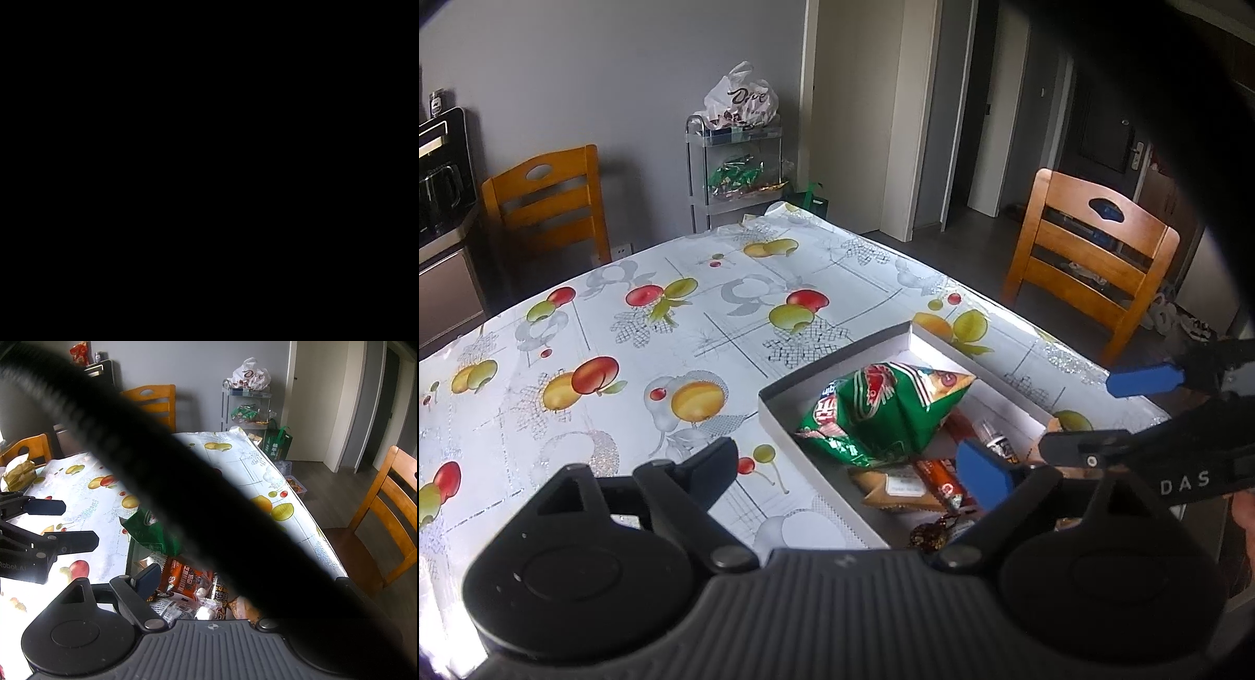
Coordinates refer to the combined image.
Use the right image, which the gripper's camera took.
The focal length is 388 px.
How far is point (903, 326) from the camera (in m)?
0.412
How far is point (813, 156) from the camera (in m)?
1.880
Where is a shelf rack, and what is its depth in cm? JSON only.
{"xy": [733, 168], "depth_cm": 133.2}
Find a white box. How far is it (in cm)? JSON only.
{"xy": [985, 386], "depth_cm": 36.2}
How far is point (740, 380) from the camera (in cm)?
38.2
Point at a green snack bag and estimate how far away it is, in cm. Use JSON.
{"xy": [885, 414], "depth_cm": 26.3}
